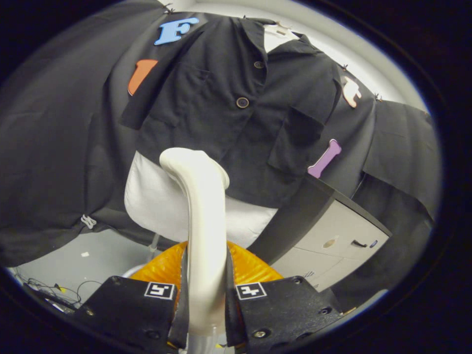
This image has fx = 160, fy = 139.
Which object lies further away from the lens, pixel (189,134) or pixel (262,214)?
pixel (262,214)
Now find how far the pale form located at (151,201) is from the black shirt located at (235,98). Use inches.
11.5 in
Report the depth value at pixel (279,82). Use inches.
10.9 in
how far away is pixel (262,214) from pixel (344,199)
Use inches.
7.6 in
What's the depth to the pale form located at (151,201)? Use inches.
11.4 in
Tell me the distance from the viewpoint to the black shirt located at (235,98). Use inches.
10.7 in
